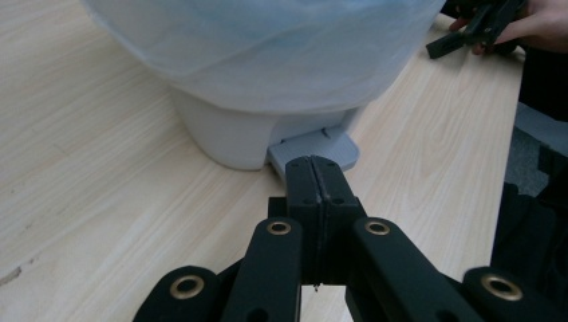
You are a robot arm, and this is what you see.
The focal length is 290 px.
[INFO] distance camera to the grey pedal at (315, 145) (centimeters): 23
[INFO] depth at the point at (204, 254) (centimeters): 20
[INFO] the point at (32, 117)-the point at (441, 67) closer to camera: point at (32, 117)
[INFO] depth order the point at (527, 263) vs the point at (413, 273) - farther: point at (527, 263)
[INFO] line length the grey pedal at (315, 145) to the point at (527, 263) (centimeters): 30
[INFO] the point at (470, 224) range from camera (centimeters): 24
